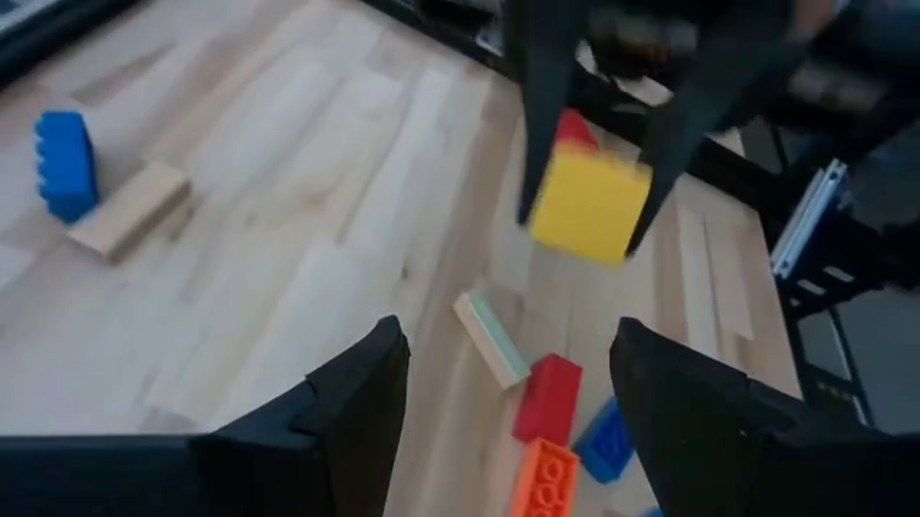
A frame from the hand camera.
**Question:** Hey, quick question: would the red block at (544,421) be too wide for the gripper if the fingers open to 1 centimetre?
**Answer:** yes

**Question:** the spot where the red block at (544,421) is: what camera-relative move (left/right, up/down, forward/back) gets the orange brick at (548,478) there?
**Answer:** 0.1 centimetres left, 3.2 centimetres up, 1.3 centimetres forward

